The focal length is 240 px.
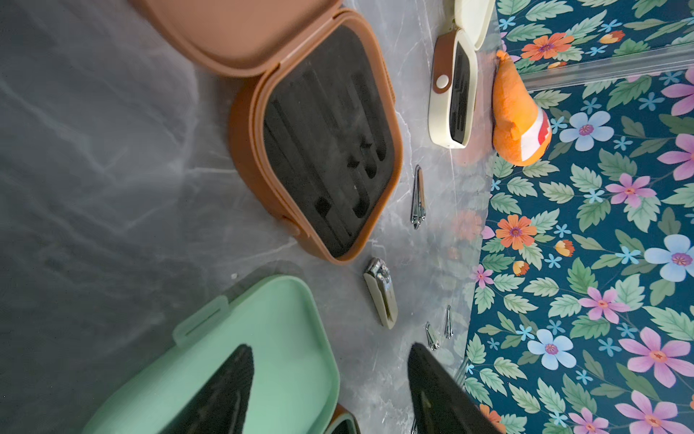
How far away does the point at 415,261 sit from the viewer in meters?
0.287

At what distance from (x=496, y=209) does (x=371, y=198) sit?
2.161ft

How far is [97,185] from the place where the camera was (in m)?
0.075

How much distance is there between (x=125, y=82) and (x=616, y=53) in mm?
839

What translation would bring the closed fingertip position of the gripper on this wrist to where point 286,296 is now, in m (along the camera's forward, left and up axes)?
(0.042, 0.028, 0.009)

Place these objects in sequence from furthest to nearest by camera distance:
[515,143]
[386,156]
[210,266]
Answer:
[515,143] → [386,156] → [210,266]

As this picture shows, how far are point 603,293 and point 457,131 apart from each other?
57.1 centimetres

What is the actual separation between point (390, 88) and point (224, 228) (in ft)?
0.430

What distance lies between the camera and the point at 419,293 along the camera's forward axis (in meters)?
0.313

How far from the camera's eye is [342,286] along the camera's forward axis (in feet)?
0.594

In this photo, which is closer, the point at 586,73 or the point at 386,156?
the point at 386,156

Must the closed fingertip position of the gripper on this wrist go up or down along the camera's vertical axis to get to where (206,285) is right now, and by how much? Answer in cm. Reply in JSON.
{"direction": "up", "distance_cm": 2.4}

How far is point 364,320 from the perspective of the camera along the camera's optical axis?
0.214 metres

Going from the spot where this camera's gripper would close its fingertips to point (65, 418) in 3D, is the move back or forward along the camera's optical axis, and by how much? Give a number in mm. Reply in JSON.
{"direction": "back", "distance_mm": 20}

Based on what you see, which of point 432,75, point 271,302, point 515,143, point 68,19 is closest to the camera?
point 68,19

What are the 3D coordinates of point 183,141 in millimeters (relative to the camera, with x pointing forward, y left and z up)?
(90, 57, 27)

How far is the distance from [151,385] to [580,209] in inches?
31.90

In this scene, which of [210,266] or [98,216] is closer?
[98,216]

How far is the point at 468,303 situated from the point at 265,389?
599 millimetres

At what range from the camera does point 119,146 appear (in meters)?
0.077

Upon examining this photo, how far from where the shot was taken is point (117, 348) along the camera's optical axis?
83 millimetres

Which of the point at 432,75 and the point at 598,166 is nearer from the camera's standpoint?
the point at 432,75

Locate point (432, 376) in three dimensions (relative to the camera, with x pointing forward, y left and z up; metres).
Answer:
(0.075, -0.030, -0.046)

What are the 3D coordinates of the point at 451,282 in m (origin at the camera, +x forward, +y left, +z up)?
(0.439, -0.210, -0.109)

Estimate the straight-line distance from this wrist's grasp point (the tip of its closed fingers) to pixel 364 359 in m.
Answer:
0.147

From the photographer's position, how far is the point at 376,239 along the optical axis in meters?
0.211

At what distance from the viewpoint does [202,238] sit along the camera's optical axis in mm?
100
